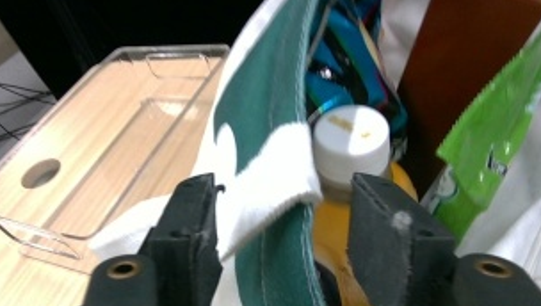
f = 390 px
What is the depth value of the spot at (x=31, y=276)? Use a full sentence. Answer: The distance from the camera to the spot at (x=31, y=276) is 34.0 cm.
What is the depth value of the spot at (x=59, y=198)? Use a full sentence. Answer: The distance from the camera to the spot at (x=59, y=198) is 41.3 cm.
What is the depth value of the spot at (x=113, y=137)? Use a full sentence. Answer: The distance from the camera to the spot at (x=113, y=137) is 48.0 cm.
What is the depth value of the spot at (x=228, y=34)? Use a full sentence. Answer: The distance from the camera to the spot at (x=228, y=34) is 125.6 cm.
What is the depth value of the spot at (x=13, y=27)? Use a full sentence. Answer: The distance from the camera to the spot at (x=13, y=27) is 122.1 cm.
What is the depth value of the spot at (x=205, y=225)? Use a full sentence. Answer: The distance from the camera to the spot at (x=205, y=225) is 8.1 cm.
